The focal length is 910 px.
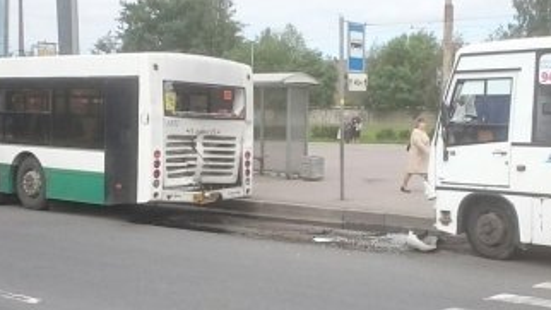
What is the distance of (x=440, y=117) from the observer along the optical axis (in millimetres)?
11934

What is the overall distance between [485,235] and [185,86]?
599cm

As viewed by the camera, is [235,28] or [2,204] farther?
[235,28]

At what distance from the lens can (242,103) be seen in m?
16.2

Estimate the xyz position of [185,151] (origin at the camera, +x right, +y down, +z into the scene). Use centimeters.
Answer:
(-149, -5, 1513)

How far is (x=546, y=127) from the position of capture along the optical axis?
10776mm

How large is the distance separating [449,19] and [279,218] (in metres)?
13.6

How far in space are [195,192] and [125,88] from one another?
6.71 ft

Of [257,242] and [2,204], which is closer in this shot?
[257,242]

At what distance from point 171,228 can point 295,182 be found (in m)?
6.74

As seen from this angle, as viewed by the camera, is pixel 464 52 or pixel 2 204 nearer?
pixel 464 52

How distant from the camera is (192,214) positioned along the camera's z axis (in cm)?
1681

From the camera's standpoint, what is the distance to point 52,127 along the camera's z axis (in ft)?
52.7

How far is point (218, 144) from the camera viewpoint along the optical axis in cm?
1566

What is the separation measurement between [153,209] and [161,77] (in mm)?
3790

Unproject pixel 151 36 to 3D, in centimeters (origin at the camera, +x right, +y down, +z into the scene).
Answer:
(-891, -849, 6605)

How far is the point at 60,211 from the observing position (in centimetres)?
1658

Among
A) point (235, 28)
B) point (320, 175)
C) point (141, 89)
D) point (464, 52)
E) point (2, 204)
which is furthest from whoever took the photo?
point (235, 28)

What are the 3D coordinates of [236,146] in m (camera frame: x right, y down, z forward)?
(-0.68, -0.15, 16.07)

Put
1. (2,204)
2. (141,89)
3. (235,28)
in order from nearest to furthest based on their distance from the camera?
(141,89) < (2,204) < (235,28)

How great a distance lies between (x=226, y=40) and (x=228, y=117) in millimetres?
54079

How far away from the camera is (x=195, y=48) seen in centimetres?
6627

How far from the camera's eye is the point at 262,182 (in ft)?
68.2
